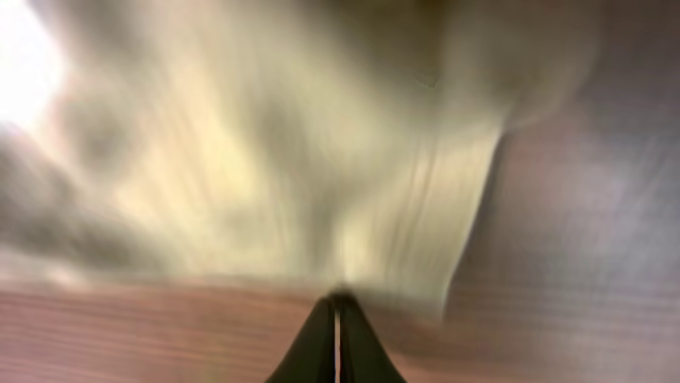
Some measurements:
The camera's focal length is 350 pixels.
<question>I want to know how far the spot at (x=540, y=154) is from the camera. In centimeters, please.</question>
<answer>6.6 centimeters.</answer>
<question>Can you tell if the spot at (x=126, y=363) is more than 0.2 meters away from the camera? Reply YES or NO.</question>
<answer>NO.</answer>
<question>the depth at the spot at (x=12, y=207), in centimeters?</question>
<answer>10.5 centimeters.</answer>
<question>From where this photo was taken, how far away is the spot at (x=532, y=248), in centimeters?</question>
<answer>7.8 centimeters.</answer>
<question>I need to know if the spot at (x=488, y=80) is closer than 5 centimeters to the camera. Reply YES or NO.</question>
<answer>NO.</answer>
